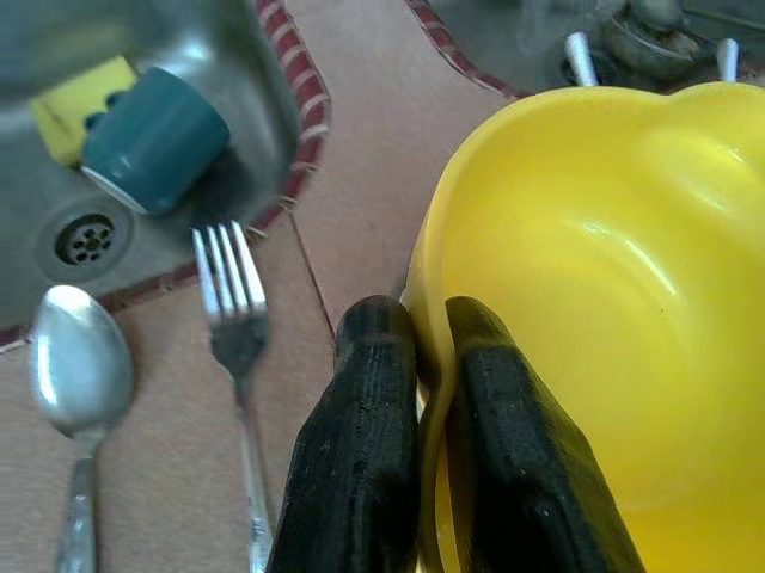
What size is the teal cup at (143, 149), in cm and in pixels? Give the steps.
Physical size ≈ 10.3 cm
Edge pixels: (108, 192), (193, 89)
Size in the image = √((193 - 108)² + (192 - 89)²) = 134 px
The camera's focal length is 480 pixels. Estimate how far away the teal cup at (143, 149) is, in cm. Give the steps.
Distance from the camera = focal length · physical size / size in the image = 480 · 10.3 / 134 = 36.9 cm
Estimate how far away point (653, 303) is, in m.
0.15
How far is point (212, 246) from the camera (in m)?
0.19
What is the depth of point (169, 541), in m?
0.16
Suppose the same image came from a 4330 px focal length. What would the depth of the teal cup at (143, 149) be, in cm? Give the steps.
Distance from the camera = focal length · physical size / size in the image = 4330 · 10.3 / 134 = 332.8 cm
